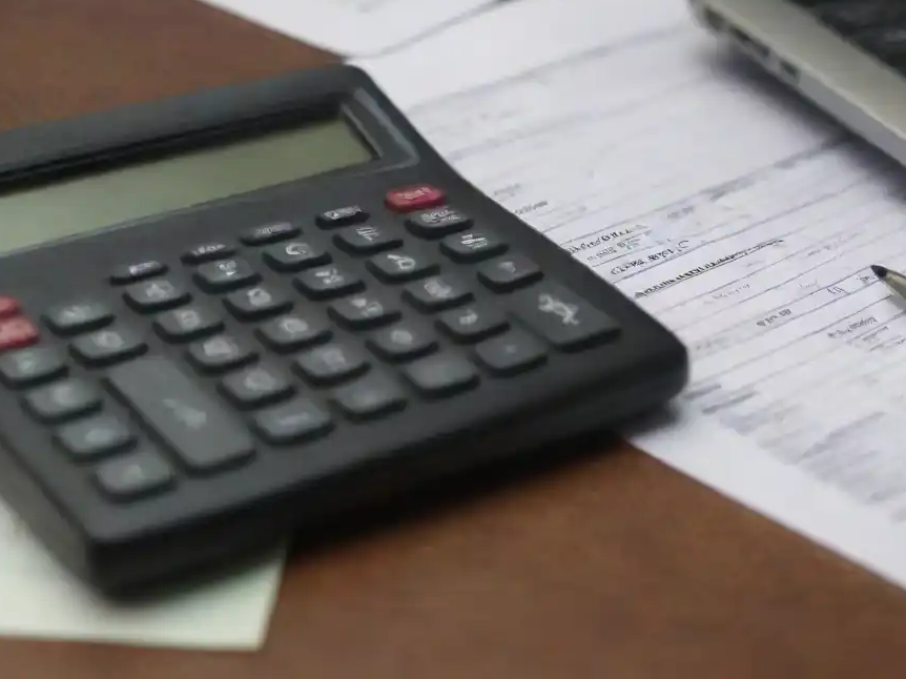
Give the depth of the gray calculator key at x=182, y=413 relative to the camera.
Its depth is about 397 millimeters.

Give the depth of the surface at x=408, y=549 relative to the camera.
Its depth is about 402 millimeters.

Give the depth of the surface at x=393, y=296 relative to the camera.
Its depth is about 435 millimeters.

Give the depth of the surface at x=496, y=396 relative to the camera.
Its depth is about 411 millimeters.

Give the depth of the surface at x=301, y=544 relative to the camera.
Its depth is about 401 millimeters.

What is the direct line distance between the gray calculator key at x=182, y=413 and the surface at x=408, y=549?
Around 45 millimeters, point to point.

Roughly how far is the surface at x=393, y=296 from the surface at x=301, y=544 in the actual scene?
I'd say 55 millimeters.

